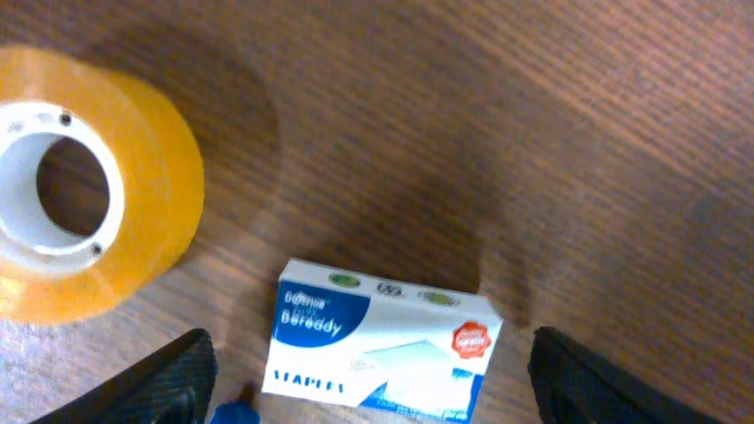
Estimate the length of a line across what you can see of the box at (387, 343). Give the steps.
Actual size ~ 5.0 cm
Edges: (273, 324), (488, 360)
Size in pixels = sqrt((488 - 273)**2 + (360 - 324)**2) = 218 px
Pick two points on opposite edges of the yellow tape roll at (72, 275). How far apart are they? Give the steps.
Actual size ~ 5.0 cm
Edges: (101, 70), (101, 312)
Size in pixels = 312 - 70 = 242 px
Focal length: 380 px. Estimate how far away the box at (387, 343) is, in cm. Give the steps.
Depth = focal length * actual size / size in pixels = 380 * 5.0 / 218 = 8.7 cm
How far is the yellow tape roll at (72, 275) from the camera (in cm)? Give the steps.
Depth = focal length * actual size / size in pixels = 380 * 5.0 / 242 = 7.9 cm
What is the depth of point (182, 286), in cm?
10.1
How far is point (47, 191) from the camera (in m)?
0.094
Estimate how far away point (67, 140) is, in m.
0.093
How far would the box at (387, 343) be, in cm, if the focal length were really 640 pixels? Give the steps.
Depth = focal length * actual size / size in pixels = 640 * 5.0 / 218 = 14.7 cm
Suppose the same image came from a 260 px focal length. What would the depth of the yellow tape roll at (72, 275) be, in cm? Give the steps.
Depth = focal length * actual size / size in pixels = 260 * 5.0 / 242 = 5.4 cm
